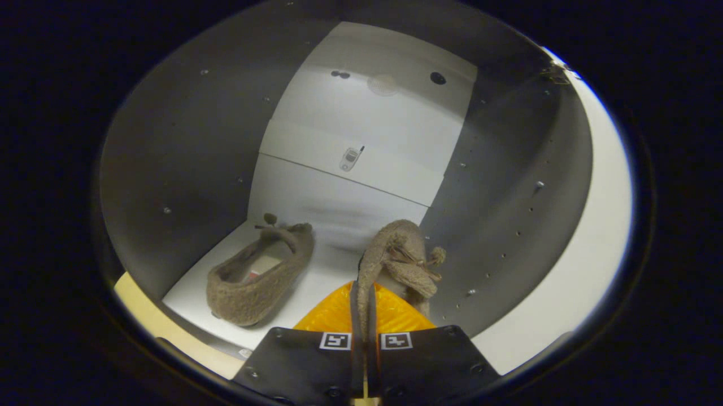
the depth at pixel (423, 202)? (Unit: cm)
35.7cm.

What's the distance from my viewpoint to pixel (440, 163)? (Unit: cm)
33.6cm.

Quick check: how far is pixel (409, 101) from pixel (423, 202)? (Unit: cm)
23.8cm.

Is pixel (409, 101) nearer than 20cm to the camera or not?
No.

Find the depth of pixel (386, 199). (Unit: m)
0.350m.

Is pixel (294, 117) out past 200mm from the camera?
Yes.

